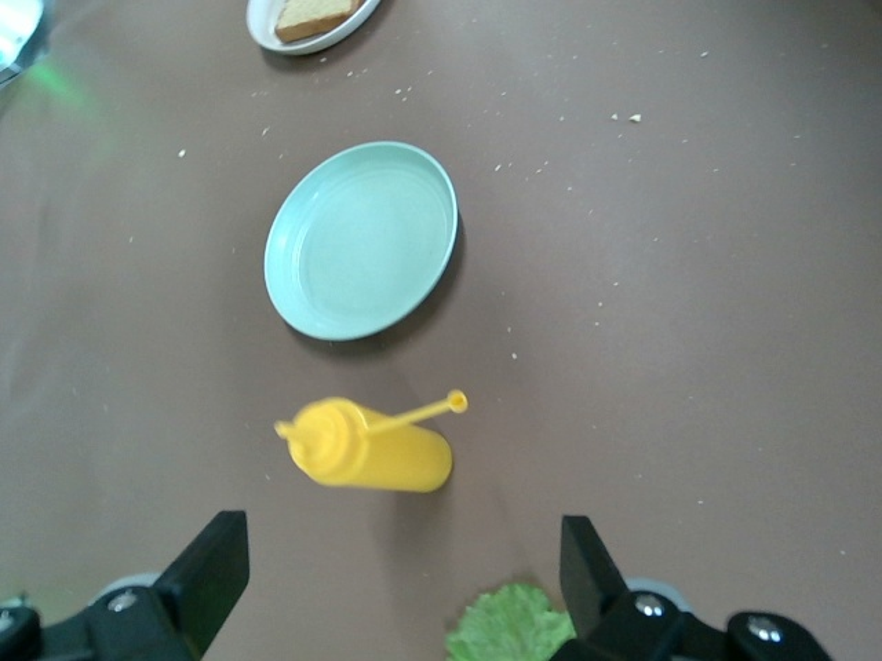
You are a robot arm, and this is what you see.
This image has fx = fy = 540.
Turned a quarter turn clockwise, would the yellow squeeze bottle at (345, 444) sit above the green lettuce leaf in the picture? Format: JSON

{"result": "yes"}

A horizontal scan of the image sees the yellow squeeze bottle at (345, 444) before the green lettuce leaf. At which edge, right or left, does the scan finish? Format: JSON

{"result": "right"}

